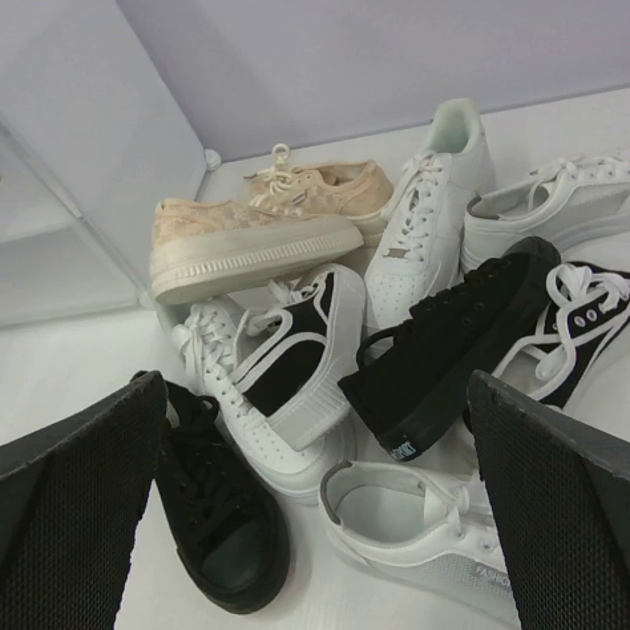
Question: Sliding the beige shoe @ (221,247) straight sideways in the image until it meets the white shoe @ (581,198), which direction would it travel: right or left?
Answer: right

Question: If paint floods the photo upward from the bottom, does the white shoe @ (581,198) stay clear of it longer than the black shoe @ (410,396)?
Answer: yes

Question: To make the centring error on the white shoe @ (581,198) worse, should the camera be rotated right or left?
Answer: left

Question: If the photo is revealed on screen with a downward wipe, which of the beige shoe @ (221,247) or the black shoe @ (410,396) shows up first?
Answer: the beige shoe

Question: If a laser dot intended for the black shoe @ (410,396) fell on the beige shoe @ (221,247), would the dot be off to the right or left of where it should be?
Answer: left

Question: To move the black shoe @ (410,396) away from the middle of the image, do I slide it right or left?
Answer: right

